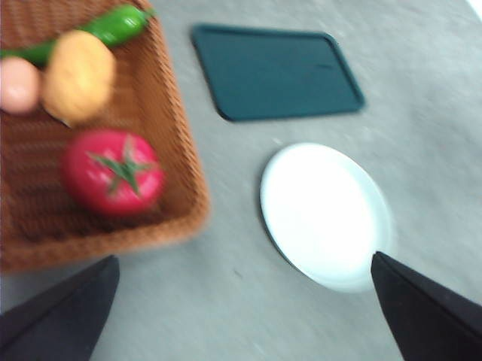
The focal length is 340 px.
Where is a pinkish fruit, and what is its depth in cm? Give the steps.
Position in the image: (16, 83)
Opposite edges: (20, 59), (20, 113)
Size in the image = 113 − 59 = 54 px
True size ≈ 5.1 cm
Depth = focal length × true size ÷ size in the image = 340 × 5.1 ÷ 54 = 32.1 cm
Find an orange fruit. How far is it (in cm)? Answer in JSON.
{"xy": [79, 76], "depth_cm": 31.6}
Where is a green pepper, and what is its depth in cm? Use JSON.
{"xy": [114, 24], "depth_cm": 37.3}
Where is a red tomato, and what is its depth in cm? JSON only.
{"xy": [114, 171], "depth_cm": 28.4}
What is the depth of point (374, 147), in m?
0.541
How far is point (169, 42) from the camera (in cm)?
47.1
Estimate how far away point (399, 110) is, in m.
0.609
